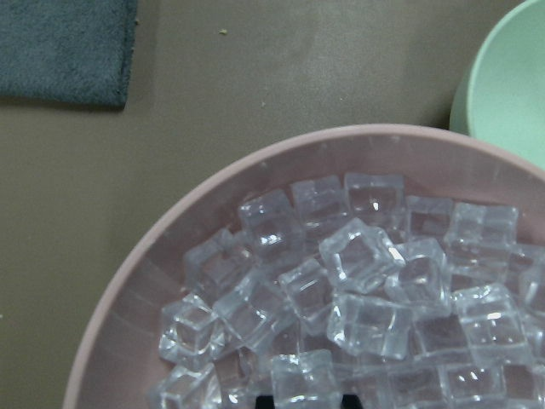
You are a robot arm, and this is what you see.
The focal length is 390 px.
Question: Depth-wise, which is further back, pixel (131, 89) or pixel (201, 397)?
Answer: pixel (131, 89)

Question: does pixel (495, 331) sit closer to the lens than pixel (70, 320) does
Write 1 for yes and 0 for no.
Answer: 1

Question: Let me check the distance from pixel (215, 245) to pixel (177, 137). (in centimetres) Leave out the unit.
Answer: 9.2

